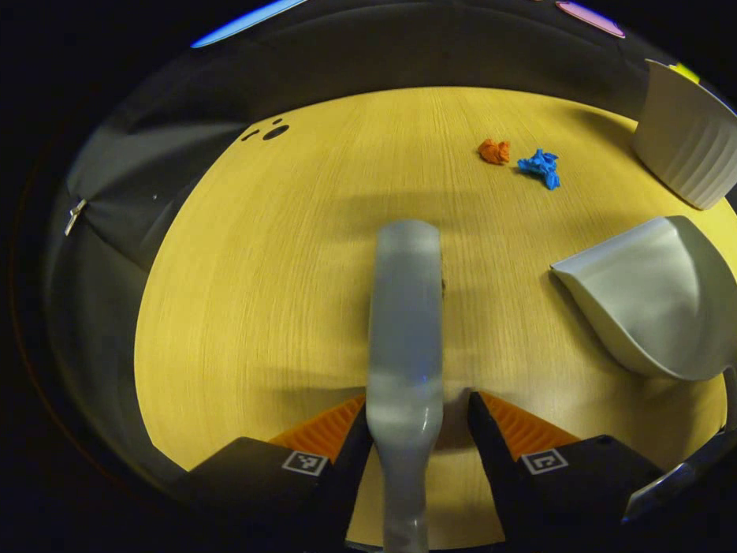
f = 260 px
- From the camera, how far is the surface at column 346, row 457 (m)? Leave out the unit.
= 0.076
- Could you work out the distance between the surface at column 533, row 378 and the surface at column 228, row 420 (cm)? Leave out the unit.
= 25.2
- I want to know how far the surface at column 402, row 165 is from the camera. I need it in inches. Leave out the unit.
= 9.3
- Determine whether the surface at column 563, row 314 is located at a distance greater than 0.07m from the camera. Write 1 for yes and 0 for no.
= 1
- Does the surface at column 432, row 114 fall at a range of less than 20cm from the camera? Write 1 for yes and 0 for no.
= 0
